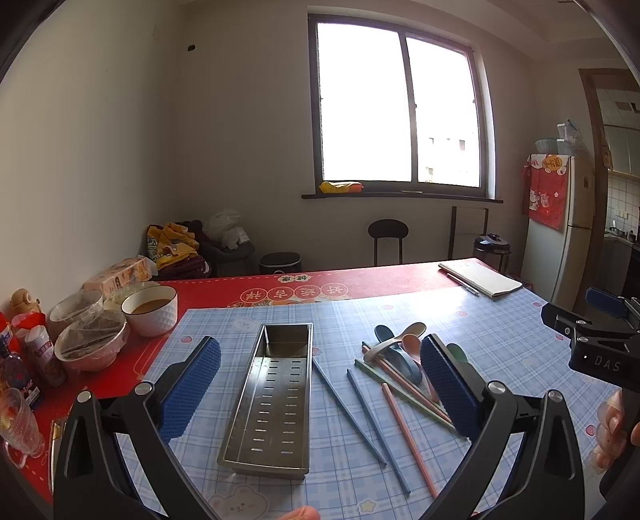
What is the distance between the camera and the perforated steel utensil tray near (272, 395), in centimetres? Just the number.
32
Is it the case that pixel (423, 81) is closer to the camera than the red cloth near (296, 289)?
no
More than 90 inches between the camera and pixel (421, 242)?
no
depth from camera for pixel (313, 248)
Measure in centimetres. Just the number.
149
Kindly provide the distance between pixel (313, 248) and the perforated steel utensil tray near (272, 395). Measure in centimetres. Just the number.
121
